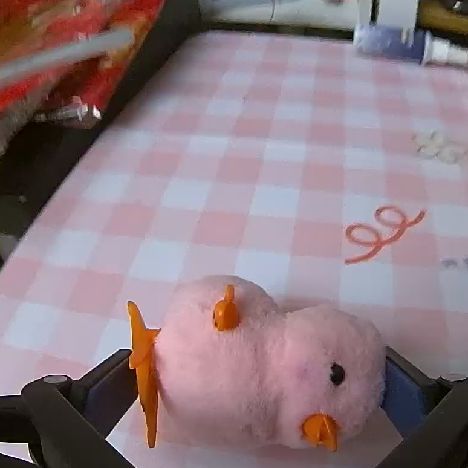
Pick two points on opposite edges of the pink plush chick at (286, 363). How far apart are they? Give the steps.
True span: about 7.4 cm
Opposite edges: (131, 360), (383, 365)
Span in the image = sqrt((383 - 131)^2 + (365 - 360)^2) = 252 px
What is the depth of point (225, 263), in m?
0.233
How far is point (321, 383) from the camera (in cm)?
12.2
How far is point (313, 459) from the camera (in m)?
0.163
